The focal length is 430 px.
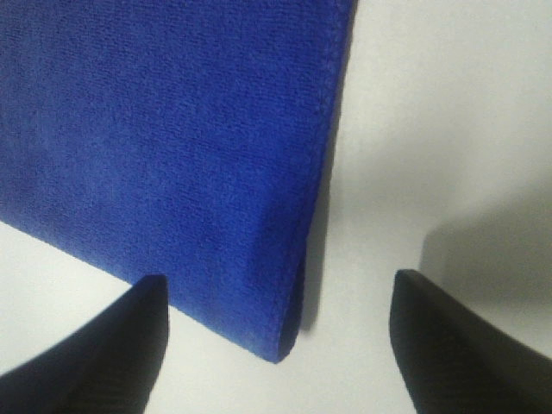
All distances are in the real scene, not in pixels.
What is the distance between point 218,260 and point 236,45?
7.8cm

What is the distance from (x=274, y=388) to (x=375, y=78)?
0.128m

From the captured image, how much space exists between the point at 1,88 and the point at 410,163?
0.187 meters

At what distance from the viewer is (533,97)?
0.347ft

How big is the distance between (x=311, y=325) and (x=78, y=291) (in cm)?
13.0

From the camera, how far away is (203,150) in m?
0.156

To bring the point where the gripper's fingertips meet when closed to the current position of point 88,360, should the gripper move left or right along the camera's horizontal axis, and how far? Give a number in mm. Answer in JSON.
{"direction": "left", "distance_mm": 33}

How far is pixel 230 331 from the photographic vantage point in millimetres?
167

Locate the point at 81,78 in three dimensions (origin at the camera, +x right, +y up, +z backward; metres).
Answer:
(-0.078, 0.046, -0.175)

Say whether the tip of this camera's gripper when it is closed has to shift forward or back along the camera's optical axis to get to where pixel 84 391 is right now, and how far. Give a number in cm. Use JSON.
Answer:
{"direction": "back", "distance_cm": 4.9}

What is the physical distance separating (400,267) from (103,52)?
0.134m

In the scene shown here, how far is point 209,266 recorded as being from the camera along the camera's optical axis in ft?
0.550

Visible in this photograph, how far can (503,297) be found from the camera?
0.122 meters

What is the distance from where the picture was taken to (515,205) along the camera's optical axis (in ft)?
0.374

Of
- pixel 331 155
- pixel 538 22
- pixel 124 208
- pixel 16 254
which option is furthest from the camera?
pixel 16 254

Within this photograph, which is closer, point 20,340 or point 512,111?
point 512,111

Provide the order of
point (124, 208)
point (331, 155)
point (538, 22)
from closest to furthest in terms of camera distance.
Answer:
point (538, 22), point (331, 155), point (124, 208)

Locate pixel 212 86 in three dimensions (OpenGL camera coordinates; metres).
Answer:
(-0.022, 0.036, -0.147)

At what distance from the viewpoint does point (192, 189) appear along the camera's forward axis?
163 millimetres

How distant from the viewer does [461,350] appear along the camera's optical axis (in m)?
0.082

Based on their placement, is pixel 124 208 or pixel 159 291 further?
pixel 124 208

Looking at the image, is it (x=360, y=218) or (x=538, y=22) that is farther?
(x=360, y=218)

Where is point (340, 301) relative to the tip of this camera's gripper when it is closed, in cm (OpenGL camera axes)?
(2.2, -0.7, -2.9)

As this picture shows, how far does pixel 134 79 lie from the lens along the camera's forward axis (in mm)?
162

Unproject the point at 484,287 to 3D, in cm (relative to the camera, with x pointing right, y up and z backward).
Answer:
(5.9, -2.7, -12.4)

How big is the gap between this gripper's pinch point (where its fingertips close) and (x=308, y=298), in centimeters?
3.8

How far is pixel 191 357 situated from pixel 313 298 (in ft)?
0.245
